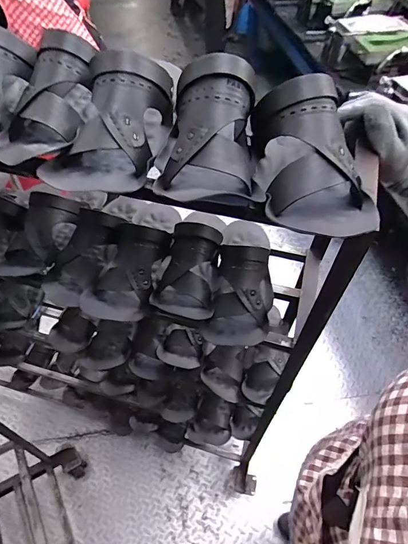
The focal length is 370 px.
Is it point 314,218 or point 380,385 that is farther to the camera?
point 380,385

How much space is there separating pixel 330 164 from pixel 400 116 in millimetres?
167

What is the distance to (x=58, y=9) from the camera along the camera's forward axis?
3.813ft

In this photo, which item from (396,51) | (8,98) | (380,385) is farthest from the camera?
(396,51)

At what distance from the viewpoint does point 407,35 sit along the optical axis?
6.408 ft

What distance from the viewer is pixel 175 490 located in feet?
4.20

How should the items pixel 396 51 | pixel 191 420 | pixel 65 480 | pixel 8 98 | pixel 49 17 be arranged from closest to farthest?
pixel 8 98, pixel 191 420, pixel 49 17, pixel 65 480, pixel 396 51

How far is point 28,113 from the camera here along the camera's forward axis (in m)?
0.43

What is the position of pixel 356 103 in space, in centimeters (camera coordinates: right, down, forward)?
(18.5, -20.3, 47.8)

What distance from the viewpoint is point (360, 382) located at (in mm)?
1600

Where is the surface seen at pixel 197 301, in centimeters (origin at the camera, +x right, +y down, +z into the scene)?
(-1.2, 5.0, 60.4)

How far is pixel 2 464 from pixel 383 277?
1941 millimetres

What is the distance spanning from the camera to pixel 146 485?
128.9 centimetres

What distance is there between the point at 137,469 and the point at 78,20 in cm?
153.4

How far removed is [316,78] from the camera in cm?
38.2

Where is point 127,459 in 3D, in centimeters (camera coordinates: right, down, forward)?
(-28.4, 69.9, 133.1)

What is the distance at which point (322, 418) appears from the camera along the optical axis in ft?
4.95

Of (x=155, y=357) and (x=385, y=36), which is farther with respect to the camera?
(x=385, y=36)

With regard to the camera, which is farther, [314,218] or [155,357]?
[155,357]

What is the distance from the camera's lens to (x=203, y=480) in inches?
51.69

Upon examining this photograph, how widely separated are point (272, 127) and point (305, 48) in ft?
7.23

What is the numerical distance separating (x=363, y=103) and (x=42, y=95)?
0.38 meters

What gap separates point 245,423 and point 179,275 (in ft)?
1.98
